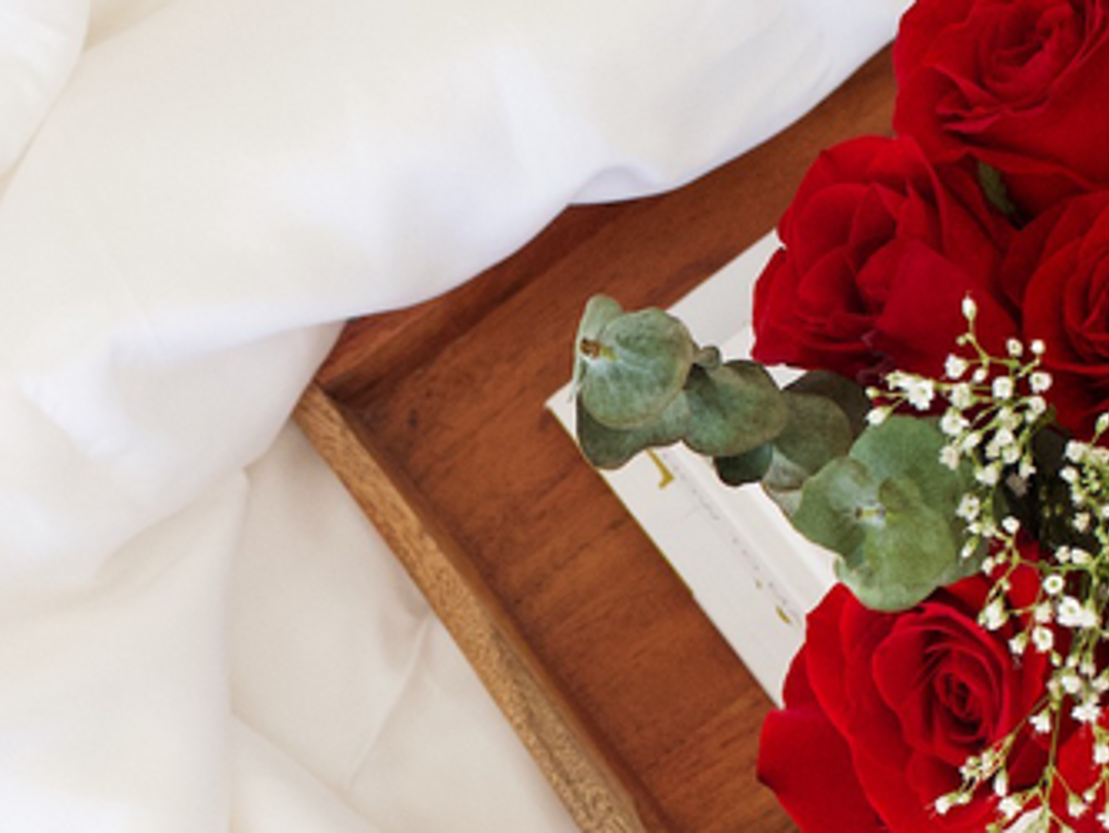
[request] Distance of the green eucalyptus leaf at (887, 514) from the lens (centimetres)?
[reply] roughly 57 centimetres
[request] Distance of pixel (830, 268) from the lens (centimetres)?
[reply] roughly 63 centimetres
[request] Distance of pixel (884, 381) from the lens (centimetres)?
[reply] roughly 65 centimetres
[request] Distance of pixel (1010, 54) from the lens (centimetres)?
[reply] roughly 61 centimetres
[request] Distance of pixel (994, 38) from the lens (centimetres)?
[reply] roughly 62 centimetres
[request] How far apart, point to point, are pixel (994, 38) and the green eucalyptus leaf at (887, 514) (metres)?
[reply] roughly 0.13 metres
